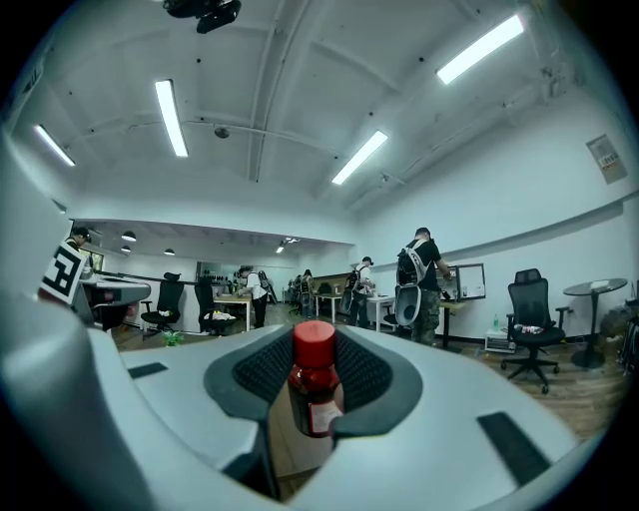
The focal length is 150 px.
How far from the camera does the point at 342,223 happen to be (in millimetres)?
3937

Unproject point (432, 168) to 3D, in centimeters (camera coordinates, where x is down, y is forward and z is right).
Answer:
(-155.2, 217.7, 212.0)

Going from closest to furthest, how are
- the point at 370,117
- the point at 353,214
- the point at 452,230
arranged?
the point at 370,117 → the point at 452,230 → the point at 353,214

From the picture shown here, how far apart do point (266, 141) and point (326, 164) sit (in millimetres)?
1268

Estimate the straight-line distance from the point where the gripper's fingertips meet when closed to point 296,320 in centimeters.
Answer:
455.5

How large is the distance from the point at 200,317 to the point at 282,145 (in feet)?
10.609

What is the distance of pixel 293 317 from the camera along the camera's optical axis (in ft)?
14.745

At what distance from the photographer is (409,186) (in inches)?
104.90

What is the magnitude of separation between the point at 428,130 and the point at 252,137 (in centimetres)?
288.7

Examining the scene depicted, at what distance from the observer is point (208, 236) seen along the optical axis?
15.816 feet

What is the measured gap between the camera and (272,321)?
391.0cm

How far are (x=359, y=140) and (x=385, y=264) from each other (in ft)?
8.609

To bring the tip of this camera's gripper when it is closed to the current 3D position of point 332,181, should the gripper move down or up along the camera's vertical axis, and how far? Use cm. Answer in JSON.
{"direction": "up", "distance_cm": 130.2}

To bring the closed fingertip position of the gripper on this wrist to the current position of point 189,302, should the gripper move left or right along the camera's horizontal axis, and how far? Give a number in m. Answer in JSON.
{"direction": "left", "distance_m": 2.297}

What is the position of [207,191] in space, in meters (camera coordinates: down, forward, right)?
(-1.299, 2.662, -2.350)

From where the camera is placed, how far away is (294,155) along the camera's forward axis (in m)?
2.594

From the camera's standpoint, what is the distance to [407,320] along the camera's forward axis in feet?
4.655

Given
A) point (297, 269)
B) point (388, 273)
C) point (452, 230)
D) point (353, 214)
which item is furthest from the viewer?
point (297, 269)

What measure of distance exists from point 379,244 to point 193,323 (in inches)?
165.65

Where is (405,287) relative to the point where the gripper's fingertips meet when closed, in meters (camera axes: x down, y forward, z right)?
(0.362, 1.474, 1.025)

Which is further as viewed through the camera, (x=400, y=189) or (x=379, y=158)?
(x=400, y=189)

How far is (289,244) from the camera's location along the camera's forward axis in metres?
5.848

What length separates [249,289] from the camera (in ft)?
9.928

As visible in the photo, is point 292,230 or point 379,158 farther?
point 292,230

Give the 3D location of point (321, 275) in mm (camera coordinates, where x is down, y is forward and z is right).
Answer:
(950, 5955, 164)

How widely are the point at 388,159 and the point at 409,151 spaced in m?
0.416

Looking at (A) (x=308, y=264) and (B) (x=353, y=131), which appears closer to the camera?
(B) (x=353, y=131)
